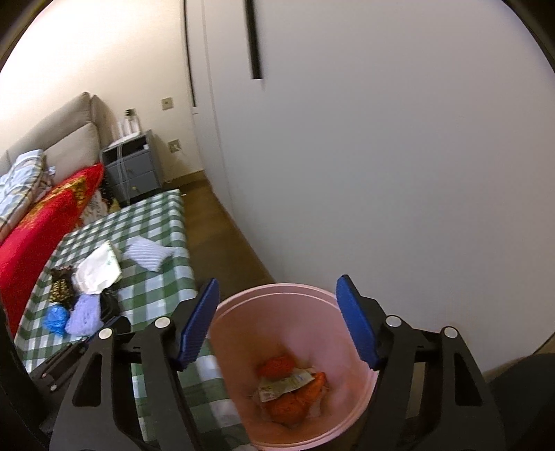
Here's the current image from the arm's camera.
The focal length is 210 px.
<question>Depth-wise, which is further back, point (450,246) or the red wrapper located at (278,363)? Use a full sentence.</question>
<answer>Of point (450,246) and the red wrapper located at (278,363), the one farther from the camera is the red wrapper located at (278,363).</answer>
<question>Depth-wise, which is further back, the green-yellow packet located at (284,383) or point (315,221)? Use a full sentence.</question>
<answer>Of the green-yellow packet located at (284,383) and point (315,221), the one farther from the camera is the green-yellow packet located at (284,383).</answer>
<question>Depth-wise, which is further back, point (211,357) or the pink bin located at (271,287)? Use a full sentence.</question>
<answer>Of point (211,357) and the pink bin located at (271,287), the one farther from the camera is the pink bin located at (271,287).</answer>
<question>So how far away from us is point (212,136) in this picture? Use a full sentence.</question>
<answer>Point (212,136) sits 80.4 cm from the camera.</answer>
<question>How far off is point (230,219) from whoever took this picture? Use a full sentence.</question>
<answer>Point (230,219) is at a depth of 100.8 cm.</answer>
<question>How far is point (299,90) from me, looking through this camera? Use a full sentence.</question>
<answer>In this image, the depth of point (299,90) is roughly 22.2 cm.</answer>
